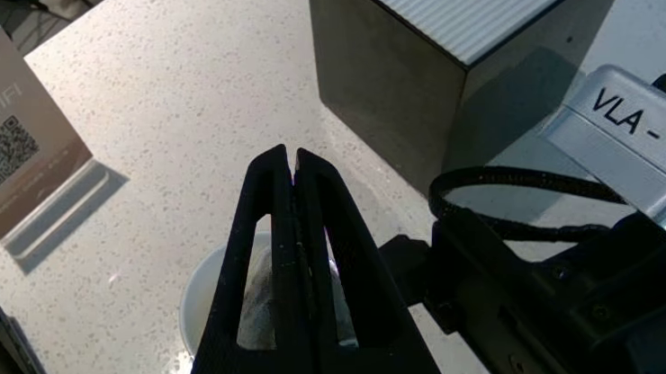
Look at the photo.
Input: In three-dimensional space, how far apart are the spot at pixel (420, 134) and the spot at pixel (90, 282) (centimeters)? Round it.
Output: 26
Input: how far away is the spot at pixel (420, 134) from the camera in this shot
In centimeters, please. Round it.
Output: 38
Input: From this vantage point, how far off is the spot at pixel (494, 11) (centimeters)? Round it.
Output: 32
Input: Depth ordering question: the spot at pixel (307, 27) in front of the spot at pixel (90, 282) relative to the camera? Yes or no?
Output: No
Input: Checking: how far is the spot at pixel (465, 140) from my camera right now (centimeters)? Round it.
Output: 38
